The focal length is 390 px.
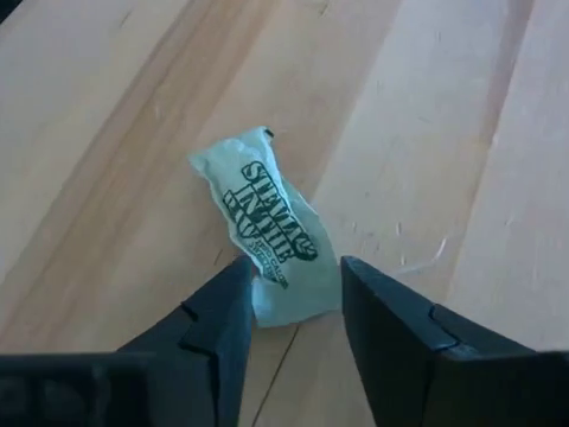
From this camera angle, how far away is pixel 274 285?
102mm

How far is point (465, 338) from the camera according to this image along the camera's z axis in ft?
0.214

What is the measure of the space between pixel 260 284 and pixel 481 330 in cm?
5.3

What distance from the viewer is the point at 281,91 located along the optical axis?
13.4cm

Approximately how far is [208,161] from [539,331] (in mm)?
104

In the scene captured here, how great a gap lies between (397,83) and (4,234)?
0.137 m

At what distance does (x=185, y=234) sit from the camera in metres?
0.115

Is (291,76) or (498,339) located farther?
(291,76)

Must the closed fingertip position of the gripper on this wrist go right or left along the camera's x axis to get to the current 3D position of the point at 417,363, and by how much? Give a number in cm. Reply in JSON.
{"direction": "right", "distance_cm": 1.7}

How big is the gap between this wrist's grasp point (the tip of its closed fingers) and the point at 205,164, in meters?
0.045

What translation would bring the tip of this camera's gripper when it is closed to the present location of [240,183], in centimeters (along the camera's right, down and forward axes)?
(-1.9, -2.7, 0.1)

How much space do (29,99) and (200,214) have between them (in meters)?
0.078

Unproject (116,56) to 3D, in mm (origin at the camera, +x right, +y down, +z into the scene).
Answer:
(-62, -58, 139)

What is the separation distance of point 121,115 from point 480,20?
13.7cm

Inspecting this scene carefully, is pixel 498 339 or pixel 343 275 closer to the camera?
pixel 498 339

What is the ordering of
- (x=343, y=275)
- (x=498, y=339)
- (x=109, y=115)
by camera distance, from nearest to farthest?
(x=498, y=339) < (x=343, y=275) < (x=109, y=115)

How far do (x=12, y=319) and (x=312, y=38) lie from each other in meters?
0.134

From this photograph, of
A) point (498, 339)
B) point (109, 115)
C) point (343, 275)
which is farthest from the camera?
point (109, 115)

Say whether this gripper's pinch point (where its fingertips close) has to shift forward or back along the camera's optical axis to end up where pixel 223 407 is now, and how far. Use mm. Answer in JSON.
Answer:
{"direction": "back", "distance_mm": 43}

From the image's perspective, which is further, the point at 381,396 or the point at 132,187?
the point at 132,187

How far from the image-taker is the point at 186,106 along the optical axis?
132 mm

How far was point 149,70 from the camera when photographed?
137 mm

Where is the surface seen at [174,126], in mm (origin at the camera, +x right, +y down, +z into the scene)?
(-37, -29, 129)

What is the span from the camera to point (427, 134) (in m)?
0.129

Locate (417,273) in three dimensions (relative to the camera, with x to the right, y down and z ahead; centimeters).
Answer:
(3.8, 1.7, 11.2)

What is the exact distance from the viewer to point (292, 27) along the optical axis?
0.145 meters

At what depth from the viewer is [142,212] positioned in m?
0.117
